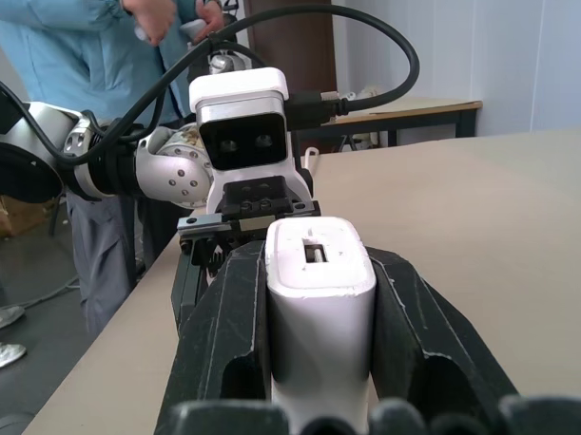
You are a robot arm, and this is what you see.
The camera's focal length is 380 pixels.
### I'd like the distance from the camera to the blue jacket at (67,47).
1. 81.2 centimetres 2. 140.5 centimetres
1

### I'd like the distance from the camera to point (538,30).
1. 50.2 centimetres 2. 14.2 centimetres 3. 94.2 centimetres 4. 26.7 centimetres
3

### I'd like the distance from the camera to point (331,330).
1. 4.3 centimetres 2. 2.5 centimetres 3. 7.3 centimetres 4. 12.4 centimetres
3

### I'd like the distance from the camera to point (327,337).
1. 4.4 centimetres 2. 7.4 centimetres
2

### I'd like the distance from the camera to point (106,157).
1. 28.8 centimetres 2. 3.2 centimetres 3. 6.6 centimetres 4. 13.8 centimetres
1

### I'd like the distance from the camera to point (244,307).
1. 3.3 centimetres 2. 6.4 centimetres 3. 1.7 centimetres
2

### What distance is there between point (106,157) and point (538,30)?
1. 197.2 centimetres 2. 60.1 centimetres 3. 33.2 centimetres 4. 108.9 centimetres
4

